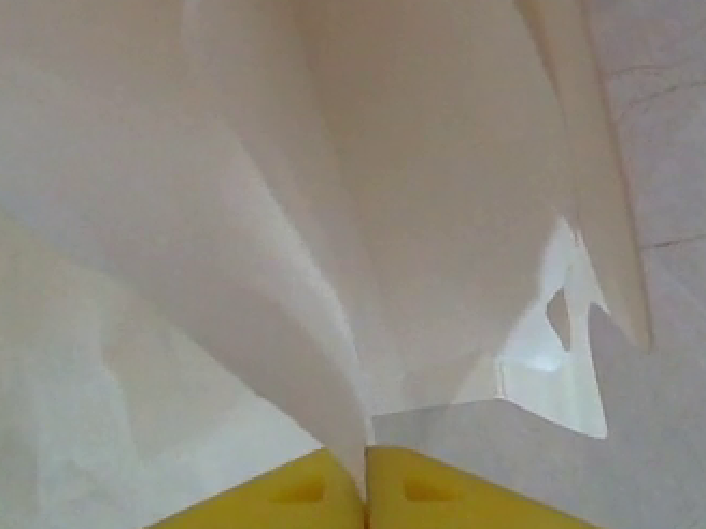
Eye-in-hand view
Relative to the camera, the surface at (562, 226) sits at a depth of 0.162 m.
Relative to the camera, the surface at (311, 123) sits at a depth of 0.159 m.
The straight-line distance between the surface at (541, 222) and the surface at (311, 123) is 0.047 m.
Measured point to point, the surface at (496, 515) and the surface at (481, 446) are 0.100 m apart.
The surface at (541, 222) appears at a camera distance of 0.161 m.
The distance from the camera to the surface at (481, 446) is 0.175 m.
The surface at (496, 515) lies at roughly 0.077 m from the camera.
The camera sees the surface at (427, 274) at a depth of 0.163 m.
